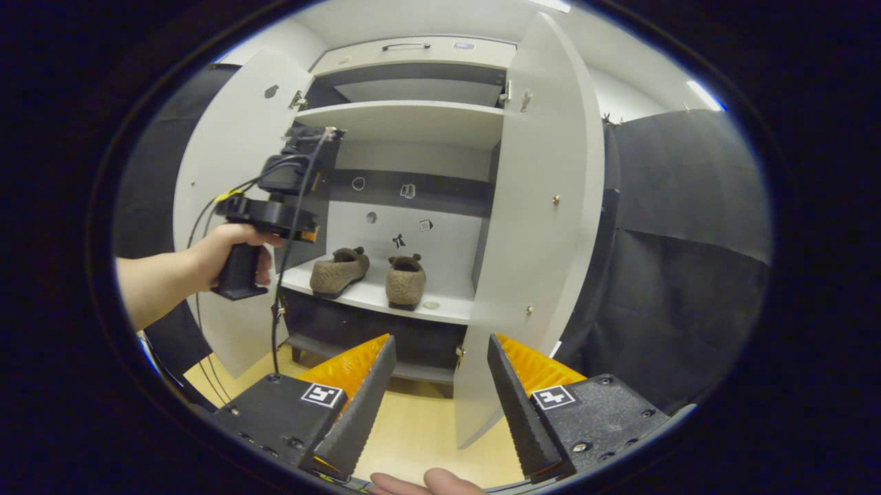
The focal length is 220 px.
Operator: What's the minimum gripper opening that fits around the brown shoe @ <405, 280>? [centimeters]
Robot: 7.4
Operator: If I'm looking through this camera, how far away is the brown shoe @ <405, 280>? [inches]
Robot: 15.6
